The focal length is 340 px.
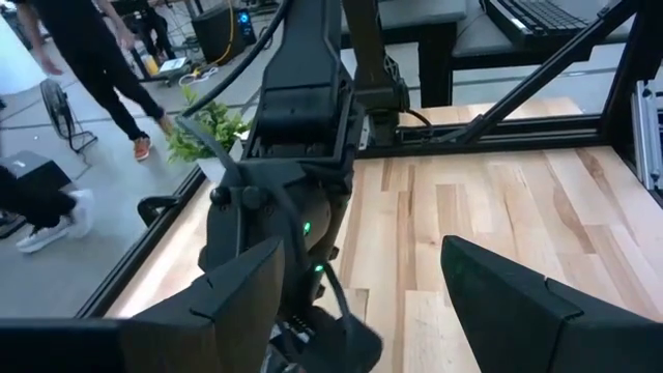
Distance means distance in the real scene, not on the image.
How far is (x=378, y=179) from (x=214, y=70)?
4.493 meters

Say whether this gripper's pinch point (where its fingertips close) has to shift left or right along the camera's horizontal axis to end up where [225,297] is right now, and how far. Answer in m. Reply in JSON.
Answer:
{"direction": "left", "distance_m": 0.031}

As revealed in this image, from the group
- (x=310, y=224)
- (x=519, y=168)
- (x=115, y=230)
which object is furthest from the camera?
(x=115, y=230)

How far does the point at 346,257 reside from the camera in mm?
460

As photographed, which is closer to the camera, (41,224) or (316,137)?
(316,137)

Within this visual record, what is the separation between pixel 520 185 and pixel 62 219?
2849mm

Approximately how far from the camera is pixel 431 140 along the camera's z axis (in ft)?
1.984

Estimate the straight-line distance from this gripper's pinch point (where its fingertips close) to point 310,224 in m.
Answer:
0.087

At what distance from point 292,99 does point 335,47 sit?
5.2 centimetres

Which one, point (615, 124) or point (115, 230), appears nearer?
point (615, 124)

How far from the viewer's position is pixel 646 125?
469 millimetres

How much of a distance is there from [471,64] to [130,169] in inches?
109.20

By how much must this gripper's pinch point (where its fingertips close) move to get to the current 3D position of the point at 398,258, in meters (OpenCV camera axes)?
(0.074, 0.072, 0.333)

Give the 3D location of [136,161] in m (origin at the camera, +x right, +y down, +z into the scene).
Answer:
(-1.667, -0.241, 2.802)

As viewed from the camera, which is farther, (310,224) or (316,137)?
(316,137)

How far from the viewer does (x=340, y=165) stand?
221mm

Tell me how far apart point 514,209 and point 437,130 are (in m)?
0.221

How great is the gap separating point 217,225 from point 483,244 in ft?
1.184

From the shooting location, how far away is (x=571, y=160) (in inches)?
20.70

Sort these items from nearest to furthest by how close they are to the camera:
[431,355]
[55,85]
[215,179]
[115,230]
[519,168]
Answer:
1. [431,355]
2. [519,168]
3. [215,179]
4. [115,230]
5. [55,85]

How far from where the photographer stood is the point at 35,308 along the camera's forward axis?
170.1cm

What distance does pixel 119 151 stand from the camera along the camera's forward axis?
300.3cm

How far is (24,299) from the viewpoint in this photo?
1.766m

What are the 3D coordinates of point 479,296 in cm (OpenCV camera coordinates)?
(3.7, 2.7, 8.4)

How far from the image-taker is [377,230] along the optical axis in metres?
0.489

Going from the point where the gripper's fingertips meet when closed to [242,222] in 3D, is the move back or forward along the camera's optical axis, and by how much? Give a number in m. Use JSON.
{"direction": "forward", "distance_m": 0.074}

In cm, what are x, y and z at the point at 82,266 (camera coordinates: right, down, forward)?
(-143.4, 43.8, 188.7)
